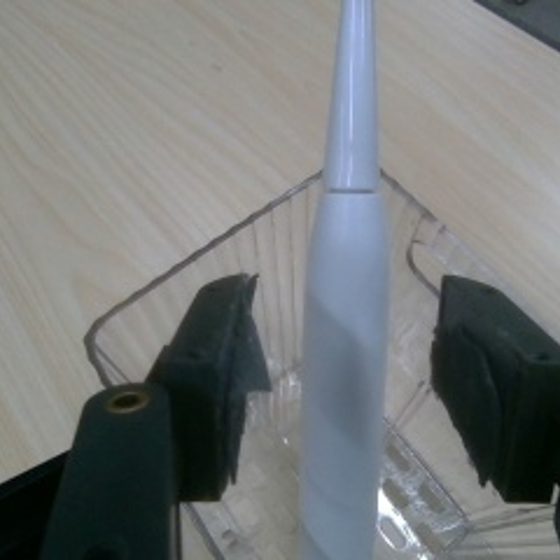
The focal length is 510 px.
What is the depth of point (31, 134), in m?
0.308
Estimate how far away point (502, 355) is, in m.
0.077
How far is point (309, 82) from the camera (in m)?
0.338
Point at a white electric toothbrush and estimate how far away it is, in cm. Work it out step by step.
Location: (344, 330)
Edge pixels: (308, 278), (385, 281)
Size in the image = √((385 − 308)² + (281 − 278)²) = 77 px
Physical size ≈ 1.9 cm
Depth = focal length × physical size ÷ size in the image = 510 × 1.9 ÷ 77 = 12.6 cm
